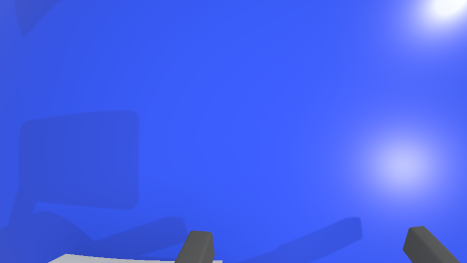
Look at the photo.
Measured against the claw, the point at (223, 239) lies left.
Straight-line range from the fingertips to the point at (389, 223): 47 mm.
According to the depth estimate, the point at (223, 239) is 101 mm from the camera.
